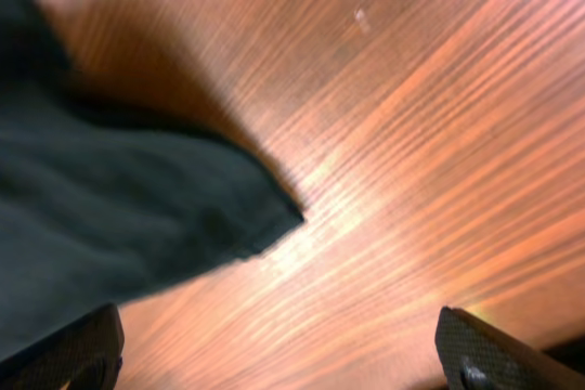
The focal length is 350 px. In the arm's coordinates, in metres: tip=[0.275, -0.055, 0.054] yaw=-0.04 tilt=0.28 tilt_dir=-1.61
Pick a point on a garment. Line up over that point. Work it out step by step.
Garment: pixel (101, 209)
Spot straight below the gripper: (287, 178)
Offset right in the image ≈ -0.082 m
Offset up in the image ≈ -0.017 m
Image right, in the arm's axes = (cos(yaw), sin(yaw)) = (cos(-0.04), sin(-0.04)) = (0.999, -0.040)
Image up, in the arm's axes = (-sin(yaw), cos(yaw)) = (0.040, 0.999)
Move = offset right × image right + offset up × image up = -0.082 × (0.999, -0.040) + (-0.017) × (0.040, 0.999) = (-0.083, -0.014) m
New position = tip + move = (0.275, -0.055) + (-0.083, -0.014) = (0.192, -0.069) m
Distance to move = √((-0.083)² + (-0.014)²) = 0.084 m
Lined up before moving (within 0.02 m)? 0.084 ≥ 0.02, so no
